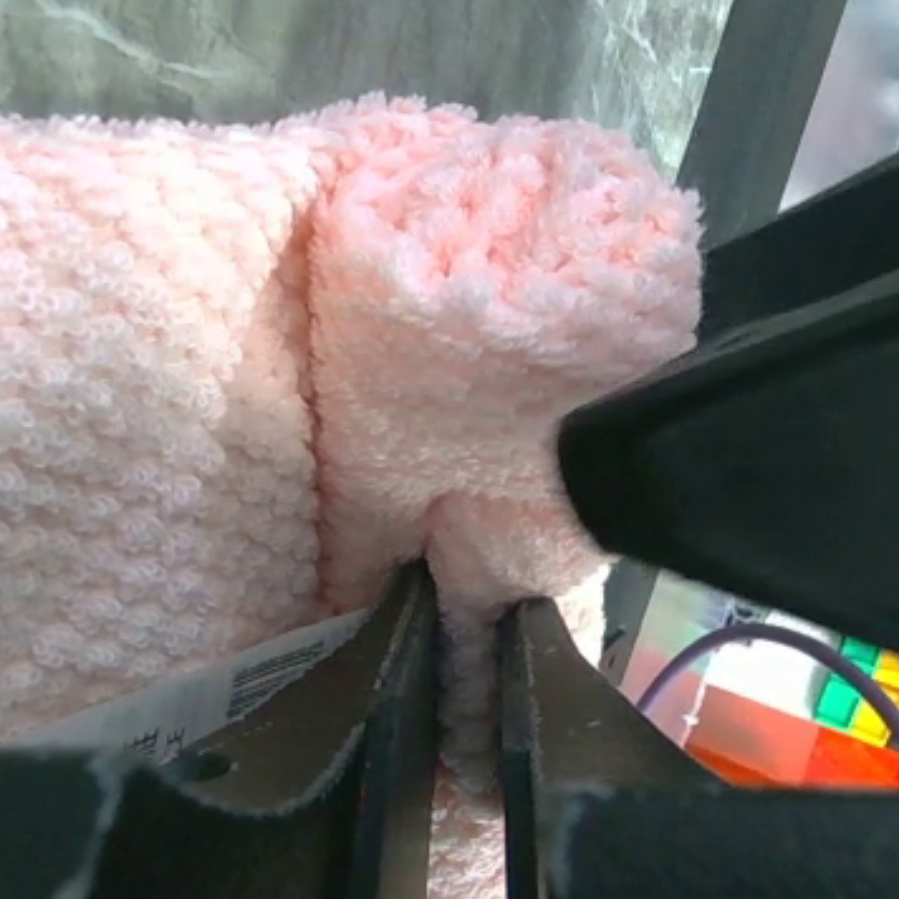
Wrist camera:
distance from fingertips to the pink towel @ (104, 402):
7.4 cm
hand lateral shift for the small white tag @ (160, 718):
Left by 3.1 cm
